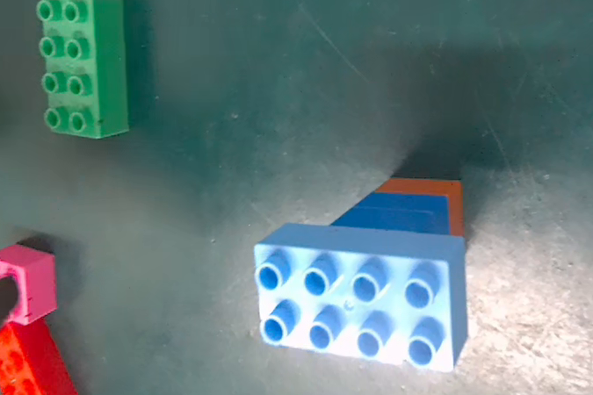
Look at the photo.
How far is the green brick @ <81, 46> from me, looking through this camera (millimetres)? 280
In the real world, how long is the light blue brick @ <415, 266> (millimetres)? 65
